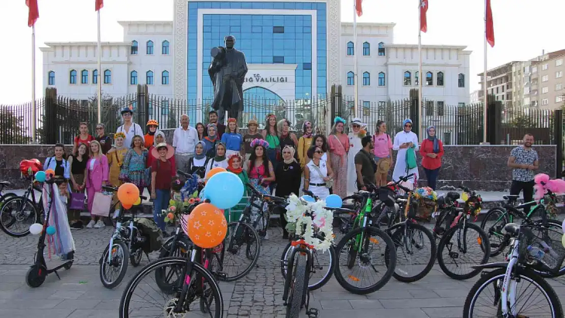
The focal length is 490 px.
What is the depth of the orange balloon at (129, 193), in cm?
571.9
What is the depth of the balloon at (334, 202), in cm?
512.5
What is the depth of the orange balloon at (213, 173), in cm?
504.7
